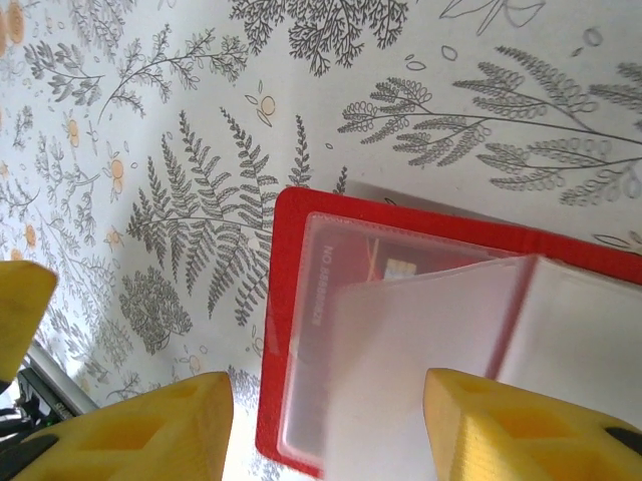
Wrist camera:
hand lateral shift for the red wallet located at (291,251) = left 1 cm
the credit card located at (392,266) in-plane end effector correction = right 2 cm, then up 2 cm
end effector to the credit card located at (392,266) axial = 3 cm
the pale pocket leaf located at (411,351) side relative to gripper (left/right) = right
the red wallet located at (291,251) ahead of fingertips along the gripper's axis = 4 cm
